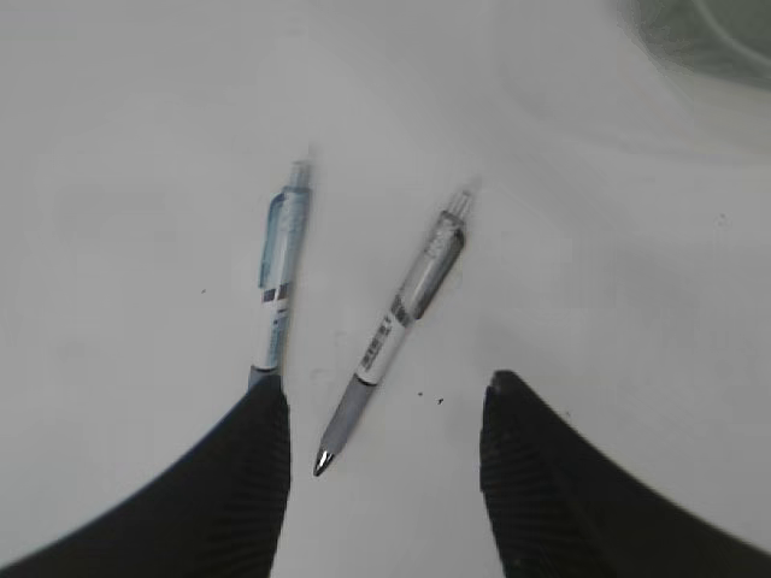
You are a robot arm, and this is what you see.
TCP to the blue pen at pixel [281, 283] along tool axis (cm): 14.0
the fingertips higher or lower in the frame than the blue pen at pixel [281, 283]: lower
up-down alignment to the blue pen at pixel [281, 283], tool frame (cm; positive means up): -4.3
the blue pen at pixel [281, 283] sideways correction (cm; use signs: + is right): -4.3
